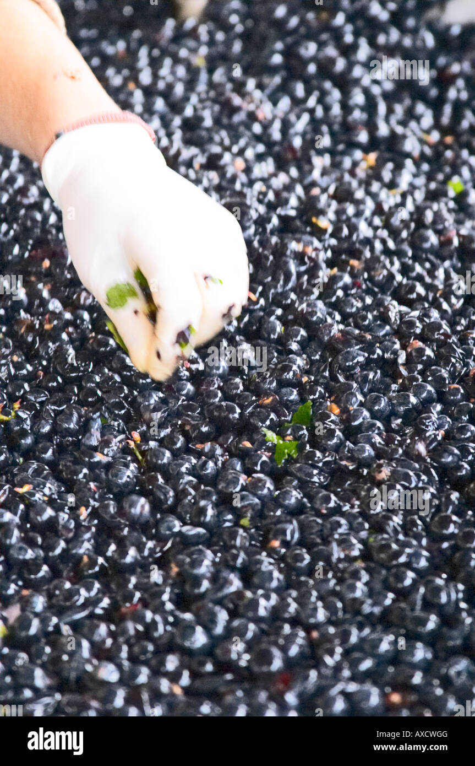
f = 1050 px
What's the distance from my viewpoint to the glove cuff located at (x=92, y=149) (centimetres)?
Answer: 58.8
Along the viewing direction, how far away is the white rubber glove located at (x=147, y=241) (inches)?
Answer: 22.1
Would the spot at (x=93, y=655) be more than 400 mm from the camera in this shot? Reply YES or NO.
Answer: YES
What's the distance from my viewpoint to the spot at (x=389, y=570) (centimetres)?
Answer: 54.1
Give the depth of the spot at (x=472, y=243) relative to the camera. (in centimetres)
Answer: 71.4
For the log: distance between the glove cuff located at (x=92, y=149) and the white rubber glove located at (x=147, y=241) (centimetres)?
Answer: 7.0
